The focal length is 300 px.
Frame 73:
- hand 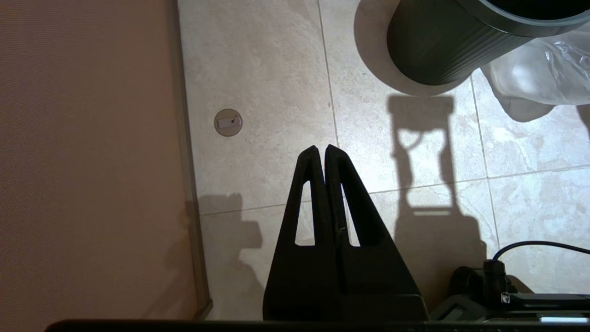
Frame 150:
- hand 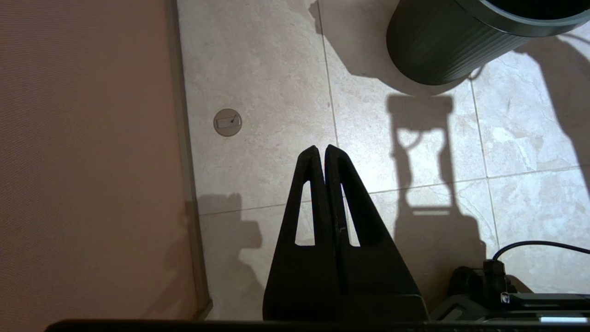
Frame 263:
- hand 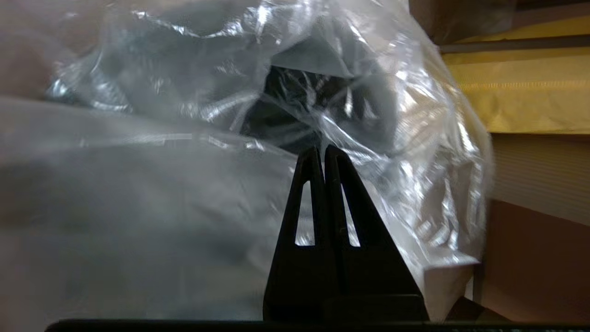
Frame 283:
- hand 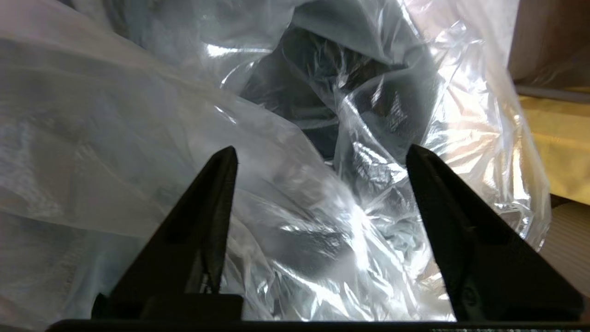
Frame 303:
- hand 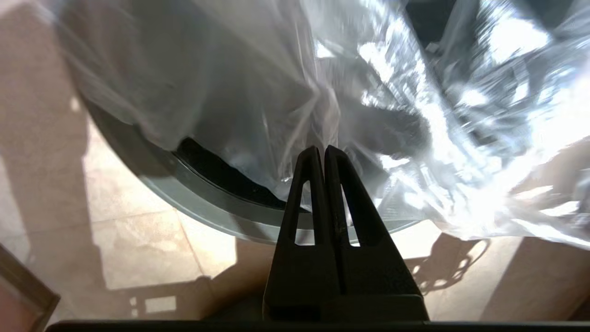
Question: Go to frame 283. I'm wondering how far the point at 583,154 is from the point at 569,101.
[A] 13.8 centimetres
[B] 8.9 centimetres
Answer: [B]

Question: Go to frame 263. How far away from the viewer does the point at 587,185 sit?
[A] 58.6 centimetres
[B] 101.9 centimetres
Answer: [A]

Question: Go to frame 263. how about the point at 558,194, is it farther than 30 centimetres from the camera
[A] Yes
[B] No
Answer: [A]

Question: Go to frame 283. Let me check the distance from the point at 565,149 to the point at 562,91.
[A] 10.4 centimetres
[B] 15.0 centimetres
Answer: [A]

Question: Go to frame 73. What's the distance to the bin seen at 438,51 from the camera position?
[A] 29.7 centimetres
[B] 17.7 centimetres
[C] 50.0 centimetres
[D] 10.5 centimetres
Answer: [C]

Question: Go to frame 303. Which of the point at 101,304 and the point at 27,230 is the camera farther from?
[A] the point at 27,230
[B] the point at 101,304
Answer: [B]

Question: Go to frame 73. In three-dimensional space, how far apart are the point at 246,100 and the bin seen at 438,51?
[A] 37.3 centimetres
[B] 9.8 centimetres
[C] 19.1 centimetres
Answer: [A]

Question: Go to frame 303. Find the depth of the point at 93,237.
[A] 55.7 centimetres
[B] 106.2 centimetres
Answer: [A]

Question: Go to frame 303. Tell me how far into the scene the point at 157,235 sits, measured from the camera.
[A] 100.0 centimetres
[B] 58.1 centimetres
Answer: [B]

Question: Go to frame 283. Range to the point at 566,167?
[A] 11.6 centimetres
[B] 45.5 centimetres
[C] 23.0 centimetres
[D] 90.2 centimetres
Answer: [B]

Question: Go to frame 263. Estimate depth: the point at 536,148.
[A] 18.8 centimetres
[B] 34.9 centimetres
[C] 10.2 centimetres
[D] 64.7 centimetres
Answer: [D]

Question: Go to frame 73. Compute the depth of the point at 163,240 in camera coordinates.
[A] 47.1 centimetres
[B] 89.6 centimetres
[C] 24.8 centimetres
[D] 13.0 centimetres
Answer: [A]

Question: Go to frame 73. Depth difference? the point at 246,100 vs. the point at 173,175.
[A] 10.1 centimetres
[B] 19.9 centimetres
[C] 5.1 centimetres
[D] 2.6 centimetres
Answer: [A]

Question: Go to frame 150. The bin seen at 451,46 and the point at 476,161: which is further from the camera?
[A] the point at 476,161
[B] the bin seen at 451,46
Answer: [A]

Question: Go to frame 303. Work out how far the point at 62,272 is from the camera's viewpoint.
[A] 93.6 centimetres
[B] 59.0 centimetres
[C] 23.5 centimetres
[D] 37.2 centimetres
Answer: [B]

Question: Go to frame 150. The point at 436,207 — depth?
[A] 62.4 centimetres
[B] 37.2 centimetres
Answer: [A]

